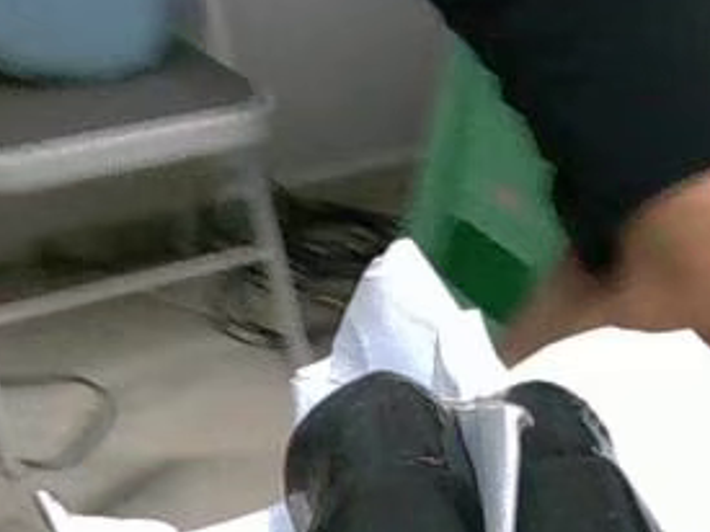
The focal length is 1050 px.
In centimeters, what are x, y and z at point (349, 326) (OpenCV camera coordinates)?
(-0.1, 0.7, 11.8)

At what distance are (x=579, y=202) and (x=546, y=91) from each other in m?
0.09

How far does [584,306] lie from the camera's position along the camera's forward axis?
81.1 cm

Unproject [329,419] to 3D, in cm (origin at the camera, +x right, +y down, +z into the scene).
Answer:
(-0.2, 1.3, 8.8)

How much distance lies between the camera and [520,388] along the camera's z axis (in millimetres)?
98

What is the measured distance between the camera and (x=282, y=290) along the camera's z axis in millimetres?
1387

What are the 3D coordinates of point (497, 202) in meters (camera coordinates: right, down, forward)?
(0.139, -0.059, 1.036)

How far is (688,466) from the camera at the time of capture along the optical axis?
10.8 centimetres

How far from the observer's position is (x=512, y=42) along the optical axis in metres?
0.86

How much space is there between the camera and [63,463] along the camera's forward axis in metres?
1.25

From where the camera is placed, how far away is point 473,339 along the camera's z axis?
0.360ft

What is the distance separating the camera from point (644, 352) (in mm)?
119

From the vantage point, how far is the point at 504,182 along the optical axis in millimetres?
1020
